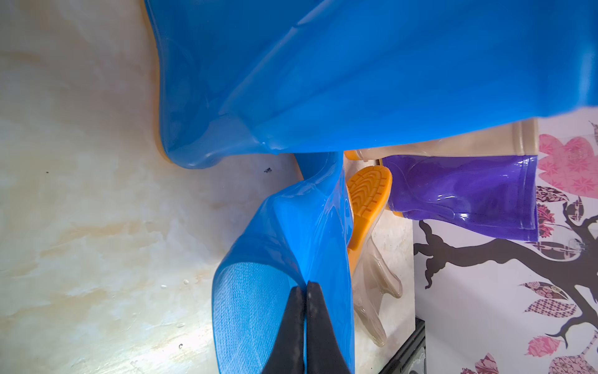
Question: Estimate depth: the surface at 367,49.
Answer: 6.4 cm

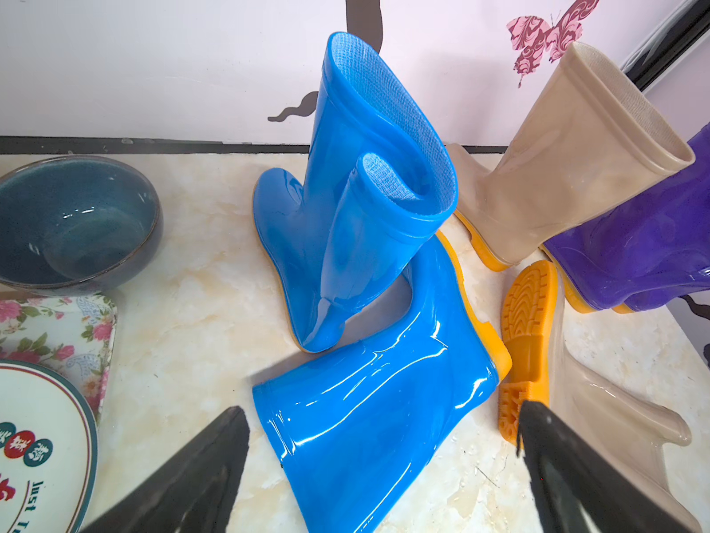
Question: Estimate depth: the surface at 52,102.
Answer: 38.7 cm

